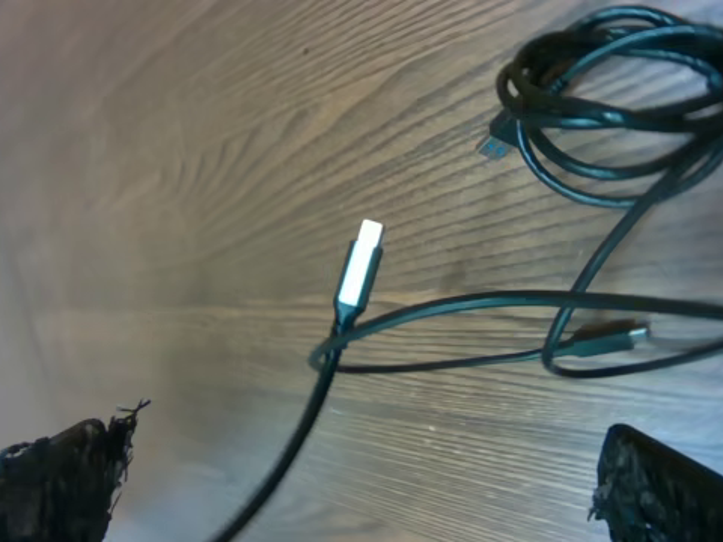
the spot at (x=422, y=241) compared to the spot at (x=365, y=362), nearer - The spot at (x=422, y=241).
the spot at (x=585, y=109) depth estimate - 5 inches.
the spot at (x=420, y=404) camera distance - 11 inches.
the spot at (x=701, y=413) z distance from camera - 8 inches.
